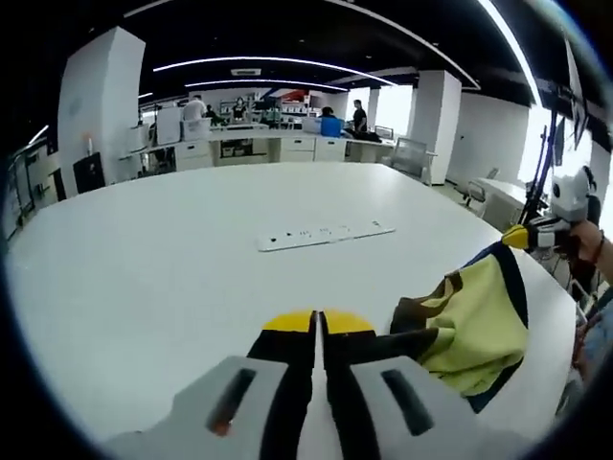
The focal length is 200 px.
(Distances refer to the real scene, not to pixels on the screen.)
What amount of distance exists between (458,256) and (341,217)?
0.283 m

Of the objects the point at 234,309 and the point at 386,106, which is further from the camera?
the point at 386,106

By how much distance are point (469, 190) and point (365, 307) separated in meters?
3.095

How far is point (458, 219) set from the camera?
521 mm

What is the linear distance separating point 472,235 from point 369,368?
0.577m

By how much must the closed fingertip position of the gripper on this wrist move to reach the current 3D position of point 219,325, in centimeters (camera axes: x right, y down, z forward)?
(-11.0, 6.7, 7.3)

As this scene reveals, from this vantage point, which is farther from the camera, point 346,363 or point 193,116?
point 193,116

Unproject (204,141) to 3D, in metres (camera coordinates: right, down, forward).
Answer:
(-1.122, -0.847, 1.690)

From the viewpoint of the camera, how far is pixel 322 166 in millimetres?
865

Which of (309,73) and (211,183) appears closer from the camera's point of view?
(211,183)

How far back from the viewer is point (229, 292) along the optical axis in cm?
24.3

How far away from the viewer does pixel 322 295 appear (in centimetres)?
25.9

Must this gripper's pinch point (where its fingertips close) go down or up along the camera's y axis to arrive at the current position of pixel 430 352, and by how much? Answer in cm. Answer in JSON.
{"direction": "down", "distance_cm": 7.2}

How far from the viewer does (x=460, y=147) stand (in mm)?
3877

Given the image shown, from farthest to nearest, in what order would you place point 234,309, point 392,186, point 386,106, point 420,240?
point 386,106 > point 392,186 > point 420,240 > point 234,309

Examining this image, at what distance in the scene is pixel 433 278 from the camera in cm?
29.7

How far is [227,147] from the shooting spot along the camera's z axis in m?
4.070

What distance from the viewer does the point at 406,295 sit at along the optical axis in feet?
0.865

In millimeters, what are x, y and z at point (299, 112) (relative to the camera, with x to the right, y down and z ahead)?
(-471, -3229, 5145)

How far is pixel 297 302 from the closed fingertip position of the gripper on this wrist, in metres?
0.131

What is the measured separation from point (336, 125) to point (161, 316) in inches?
101.37

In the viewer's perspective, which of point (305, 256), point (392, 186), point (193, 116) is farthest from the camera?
point (193, 116)

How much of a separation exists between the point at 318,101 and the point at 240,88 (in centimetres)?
260.7

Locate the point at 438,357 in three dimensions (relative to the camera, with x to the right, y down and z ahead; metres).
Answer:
(0.121, 0.131, 0.140)

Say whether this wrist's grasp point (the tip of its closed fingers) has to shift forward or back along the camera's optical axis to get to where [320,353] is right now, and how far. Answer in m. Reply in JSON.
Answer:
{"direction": "forward", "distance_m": 0.058}

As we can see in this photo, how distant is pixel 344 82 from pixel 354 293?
7.526 meters

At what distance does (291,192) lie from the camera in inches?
22.33
